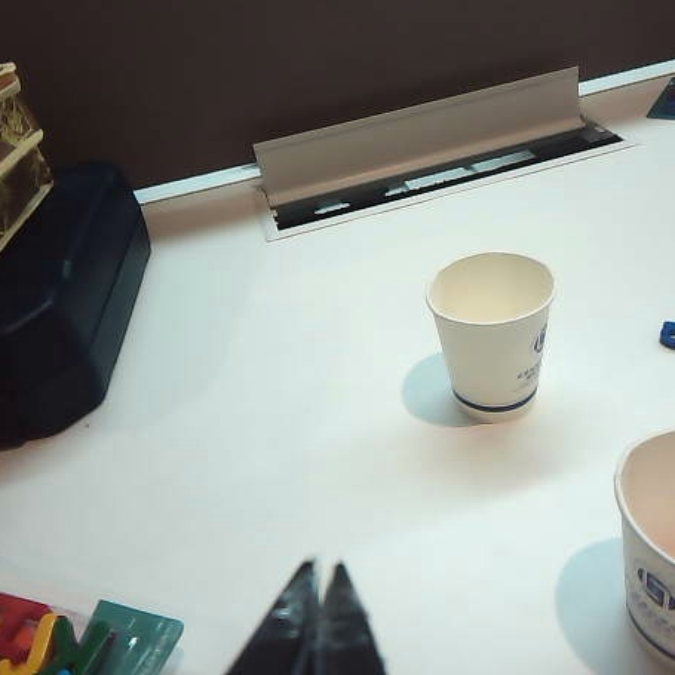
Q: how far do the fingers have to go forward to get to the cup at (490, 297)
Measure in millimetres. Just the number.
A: 309
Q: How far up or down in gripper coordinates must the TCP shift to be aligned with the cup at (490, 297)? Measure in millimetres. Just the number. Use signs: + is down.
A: 110
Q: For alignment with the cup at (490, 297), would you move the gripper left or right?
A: right
